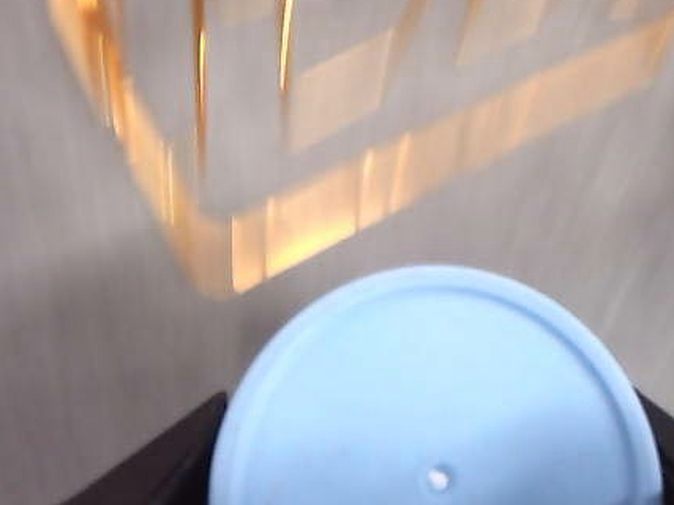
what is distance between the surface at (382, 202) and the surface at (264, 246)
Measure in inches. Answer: 1.9 inches
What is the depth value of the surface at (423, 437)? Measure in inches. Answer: 3.6 inches
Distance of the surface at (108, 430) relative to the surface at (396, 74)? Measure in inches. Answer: 6.8 inches
